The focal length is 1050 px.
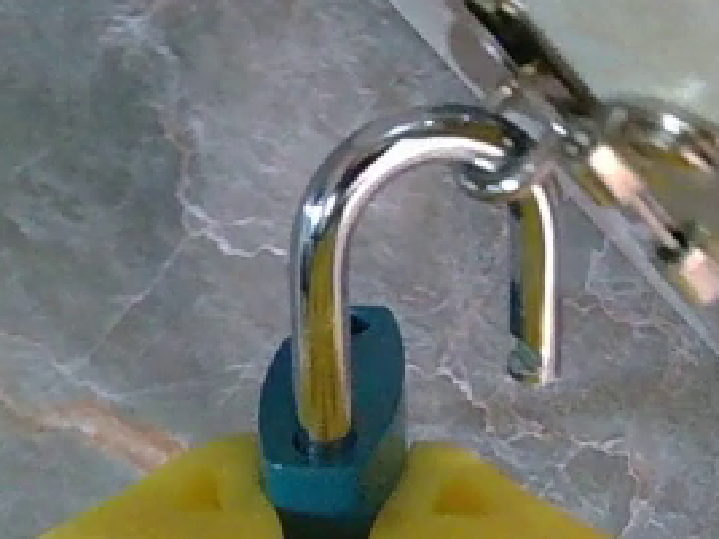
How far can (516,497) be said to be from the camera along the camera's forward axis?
84mm

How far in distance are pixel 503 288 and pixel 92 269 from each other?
58mm

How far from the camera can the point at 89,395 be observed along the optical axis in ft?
0.44

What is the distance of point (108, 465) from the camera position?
0.14 meters

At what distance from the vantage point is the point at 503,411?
6.40 inches

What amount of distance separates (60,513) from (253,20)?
0.07 meters

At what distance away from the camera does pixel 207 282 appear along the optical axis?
13.4cm

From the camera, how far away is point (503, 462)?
0.548 feet

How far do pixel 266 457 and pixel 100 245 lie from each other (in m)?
0.06

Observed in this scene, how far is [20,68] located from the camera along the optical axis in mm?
113

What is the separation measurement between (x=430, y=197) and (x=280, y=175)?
0.02 meters

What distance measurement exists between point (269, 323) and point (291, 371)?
5.4 cm

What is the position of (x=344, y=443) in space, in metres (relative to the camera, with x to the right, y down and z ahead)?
(-0.001, 0.013, 0.081)

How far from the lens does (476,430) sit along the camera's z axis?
16.2 cm

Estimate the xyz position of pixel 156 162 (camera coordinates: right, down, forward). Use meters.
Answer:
(-0.024, -0.013, 0.124)

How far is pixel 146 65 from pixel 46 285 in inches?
1.15

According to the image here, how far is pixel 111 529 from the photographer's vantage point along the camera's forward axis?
0.08 m

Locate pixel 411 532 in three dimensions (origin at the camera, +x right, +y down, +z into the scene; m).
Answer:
(0.004, 0.019, 0.079)
